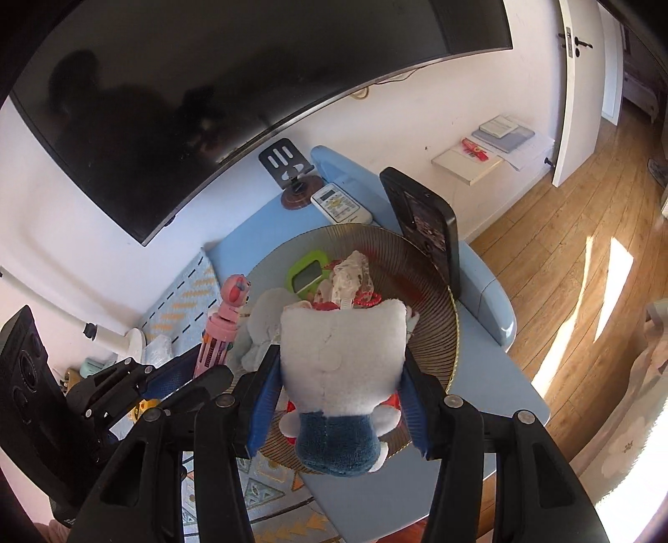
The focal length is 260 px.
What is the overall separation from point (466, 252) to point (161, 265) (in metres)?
0.568

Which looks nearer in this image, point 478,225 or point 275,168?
point 275,168

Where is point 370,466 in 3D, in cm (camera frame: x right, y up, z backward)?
(1.3, -7.8, -9.1)

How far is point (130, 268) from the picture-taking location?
0.422 metres

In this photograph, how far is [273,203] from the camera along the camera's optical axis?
0.505m

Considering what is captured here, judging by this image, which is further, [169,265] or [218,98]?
[169,265]

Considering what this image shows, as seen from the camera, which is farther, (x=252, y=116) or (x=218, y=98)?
(x=252, y=116)

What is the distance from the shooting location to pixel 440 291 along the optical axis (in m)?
0.232

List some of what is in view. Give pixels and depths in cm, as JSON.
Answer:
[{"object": "tray", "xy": [434, 293], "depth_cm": 24.4}, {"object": "white plush toy", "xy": [342, 359], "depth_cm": 10.3}]

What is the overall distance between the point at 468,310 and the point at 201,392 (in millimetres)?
271

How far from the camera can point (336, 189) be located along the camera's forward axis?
0.428m

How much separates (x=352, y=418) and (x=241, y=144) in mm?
365

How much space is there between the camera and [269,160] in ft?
1.356

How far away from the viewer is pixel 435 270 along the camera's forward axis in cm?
23.2

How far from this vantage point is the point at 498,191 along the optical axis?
0.945 m

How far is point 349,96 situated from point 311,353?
517 millimetres

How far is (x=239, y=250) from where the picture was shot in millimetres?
472

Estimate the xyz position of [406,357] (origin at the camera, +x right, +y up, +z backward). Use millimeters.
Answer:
(29, -31, -106)
